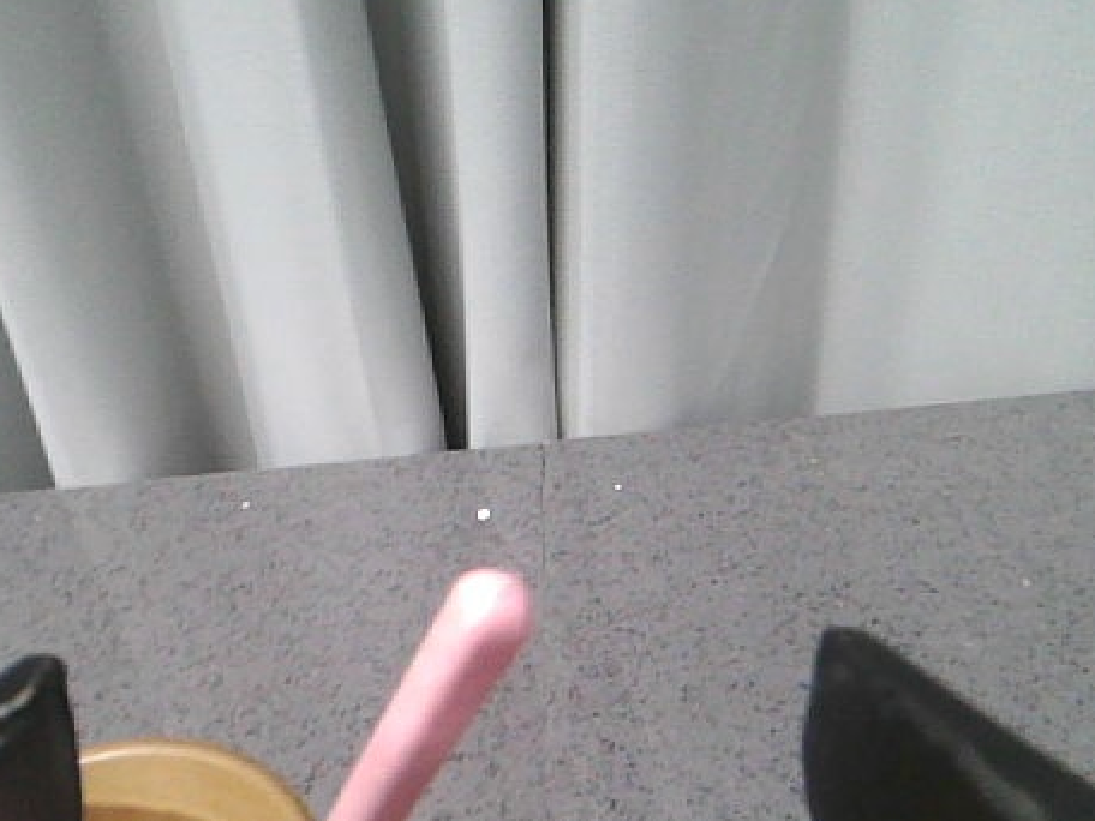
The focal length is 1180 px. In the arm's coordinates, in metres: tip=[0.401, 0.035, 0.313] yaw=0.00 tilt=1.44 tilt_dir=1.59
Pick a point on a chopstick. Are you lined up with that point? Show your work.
Chopstick: at (395, 781)
Spot straight below the gripper: (461, 731)
Gap right in the image ≈ -0.011 m
Gap up in the image ≈ 0.011 m (measured in the arm's xy plane; from this camera angle, the point appears below the landing spot)
Image right, in the arm's axes = (cos(yaw), sin(yaw)) = (cos(0.00), sin(0.00)) = (1.000, 0.000)
Image up, in the arm's axes = (-sin(yaw), cos(yaw)) = (0.000, 1.000)
Move = gap right · image right + gap up · image up = -0.011 · (1.000, 0.000) + 0.011 · (0.000, 1.000) = (-0.011, 0.011) m
Target = tip + move = (0.401, 0.035) + (-0.011, 0.011) = (0.390, 0.046) m
Length of the move = √((-0.011)² + 0.011²) = 0.016 m
Lined up (within 0.02 m)? 0.016 < 0.02, so yes
